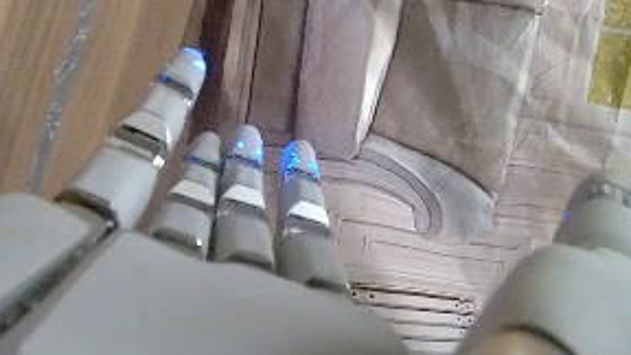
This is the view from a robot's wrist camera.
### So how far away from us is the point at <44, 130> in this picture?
It's about 10.7in away.

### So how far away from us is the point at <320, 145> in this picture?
It's about 19.6in away.

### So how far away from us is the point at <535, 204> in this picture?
It's about 22.3in away.

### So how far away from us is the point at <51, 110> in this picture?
It's about 10.7in away.

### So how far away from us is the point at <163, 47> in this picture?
It's about 18.0in away.

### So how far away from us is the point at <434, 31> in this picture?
It's about 21.3in away.

